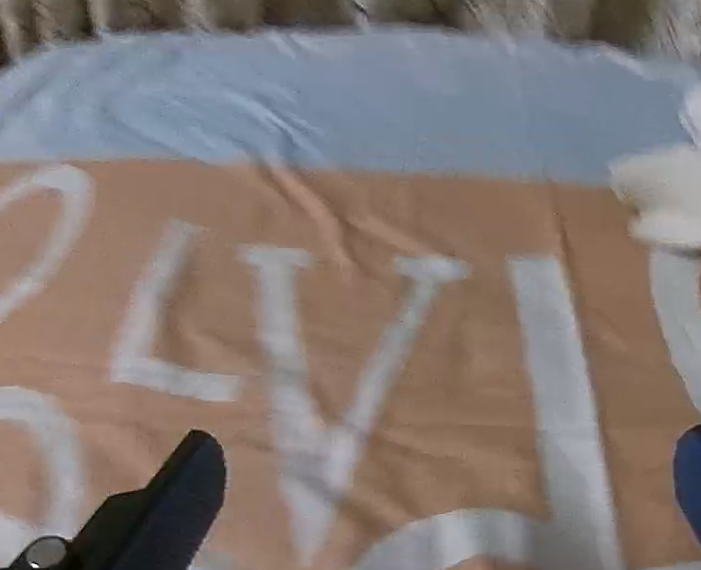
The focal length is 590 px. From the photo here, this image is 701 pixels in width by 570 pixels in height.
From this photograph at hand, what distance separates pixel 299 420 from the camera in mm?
234

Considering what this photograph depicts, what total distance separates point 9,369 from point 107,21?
65.8 centimetres

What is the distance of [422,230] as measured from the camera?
0.319 meters

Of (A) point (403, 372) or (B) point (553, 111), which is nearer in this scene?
(A) point (403, 372)

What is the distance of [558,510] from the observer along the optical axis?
0.640 feet

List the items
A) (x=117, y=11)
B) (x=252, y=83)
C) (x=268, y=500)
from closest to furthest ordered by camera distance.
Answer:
(x=268, y=500)
(x=252, y=83)
(x=117, y=11)

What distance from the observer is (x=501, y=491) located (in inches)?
8.11

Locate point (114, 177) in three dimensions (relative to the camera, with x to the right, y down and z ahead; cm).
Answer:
(-16.5, -7.2, 37.7)

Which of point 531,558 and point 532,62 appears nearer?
point 531,558

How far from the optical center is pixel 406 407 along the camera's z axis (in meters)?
0.238

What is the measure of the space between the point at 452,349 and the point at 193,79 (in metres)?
0.352

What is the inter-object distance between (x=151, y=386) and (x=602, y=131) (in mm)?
341

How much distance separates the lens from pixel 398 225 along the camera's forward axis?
0.324m

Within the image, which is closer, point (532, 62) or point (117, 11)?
point (532, 62)

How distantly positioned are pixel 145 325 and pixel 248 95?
24.0 cm

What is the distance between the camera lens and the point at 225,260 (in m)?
0.310

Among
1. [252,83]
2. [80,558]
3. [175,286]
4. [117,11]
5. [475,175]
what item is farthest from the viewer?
[117,11]

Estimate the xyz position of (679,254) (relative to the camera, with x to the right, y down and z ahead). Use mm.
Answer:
(183, -16, 289)

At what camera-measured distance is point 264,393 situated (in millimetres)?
246

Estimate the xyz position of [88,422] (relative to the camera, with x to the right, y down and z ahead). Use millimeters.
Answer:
(-119, 61, 240)

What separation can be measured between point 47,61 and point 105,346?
16.42 inches

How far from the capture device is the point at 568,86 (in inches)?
17.24

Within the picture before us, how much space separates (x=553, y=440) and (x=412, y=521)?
0.213 ft
